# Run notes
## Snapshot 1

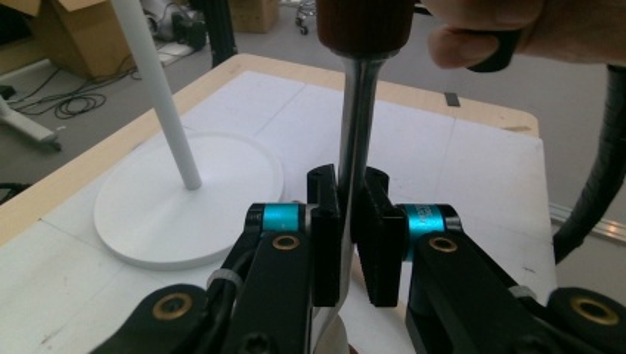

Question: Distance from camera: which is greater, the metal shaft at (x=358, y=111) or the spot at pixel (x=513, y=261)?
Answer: I'd go with the spot at pixel (x=513, y=261).

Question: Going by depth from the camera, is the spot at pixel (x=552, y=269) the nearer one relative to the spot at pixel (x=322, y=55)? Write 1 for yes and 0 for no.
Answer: 1

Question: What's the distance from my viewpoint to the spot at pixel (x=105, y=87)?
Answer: I'd estimate 181.3 centimeters.

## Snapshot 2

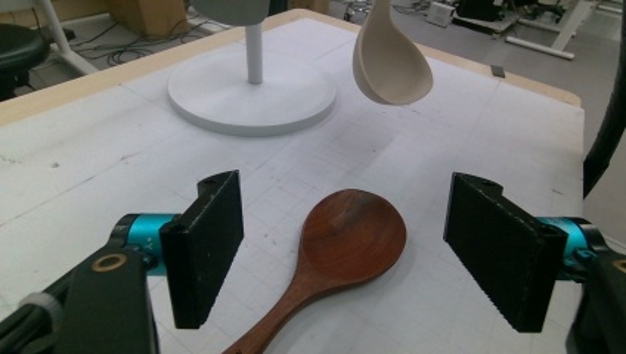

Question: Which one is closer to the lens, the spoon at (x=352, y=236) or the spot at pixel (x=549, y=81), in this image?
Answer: Pretty sure it's the spoon at (x=352, y=236).

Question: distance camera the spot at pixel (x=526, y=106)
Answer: Maybe 45.6 centimeters.

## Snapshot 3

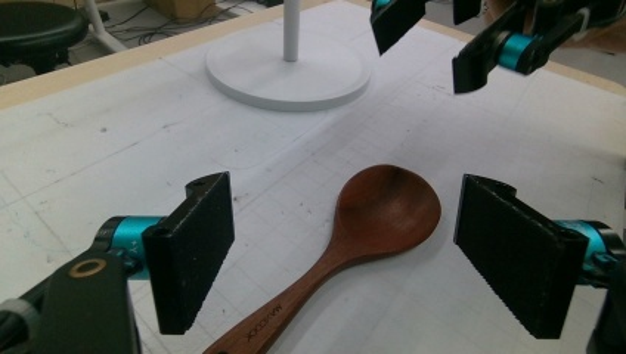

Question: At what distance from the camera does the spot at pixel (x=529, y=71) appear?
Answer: 14.1 centimeters, roughly.

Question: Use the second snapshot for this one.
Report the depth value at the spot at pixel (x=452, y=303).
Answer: Roughly 22.3 centimeters.

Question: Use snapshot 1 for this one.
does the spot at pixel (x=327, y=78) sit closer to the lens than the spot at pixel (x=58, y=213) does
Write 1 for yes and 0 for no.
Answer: 0

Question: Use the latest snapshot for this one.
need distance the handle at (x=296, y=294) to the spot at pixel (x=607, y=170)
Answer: 35.0 centimeters

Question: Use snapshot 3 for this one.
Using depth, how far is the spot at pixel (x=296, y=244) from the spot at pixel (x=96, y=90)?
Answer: I get 28.4 centimeters.

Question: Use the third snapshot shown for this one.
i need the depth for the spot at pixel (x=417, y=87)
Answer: I'd estimate 41.0 centimeters.

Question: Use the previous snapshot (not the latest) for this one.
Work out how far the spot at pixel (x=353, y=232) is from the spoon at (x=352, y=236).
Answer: roughly 0.5 centimeters

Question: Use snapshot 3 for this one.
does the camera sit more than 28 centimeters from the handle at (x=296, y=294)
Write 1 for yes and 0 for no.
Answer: 0

